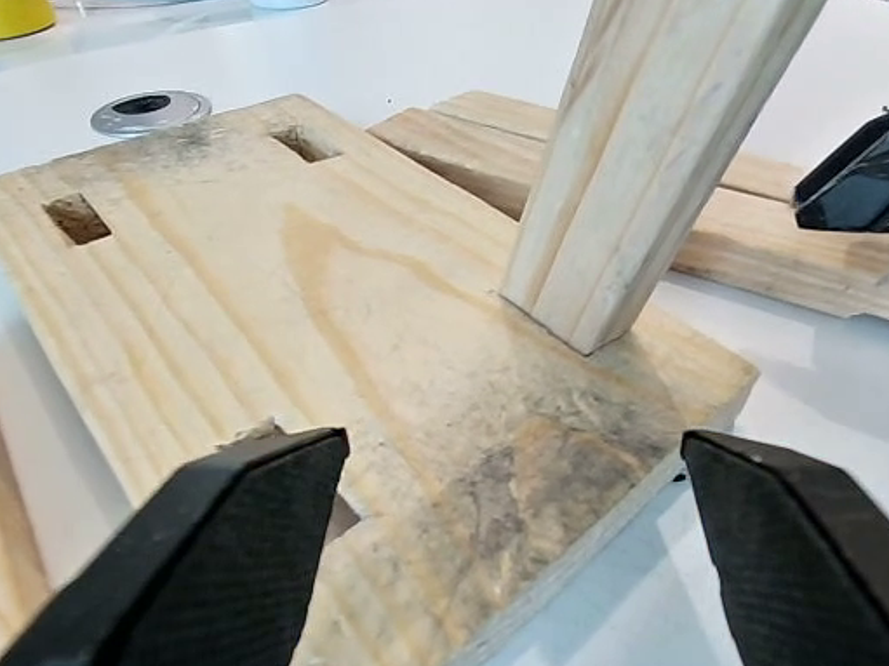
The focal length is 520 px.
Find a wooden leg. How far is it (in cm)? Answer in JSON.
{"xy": [693, 35], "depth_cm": 9.8}
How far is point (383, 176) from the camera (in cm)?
19.8
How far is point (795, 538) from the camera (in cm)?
6.2
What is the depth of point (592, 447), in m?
0.120
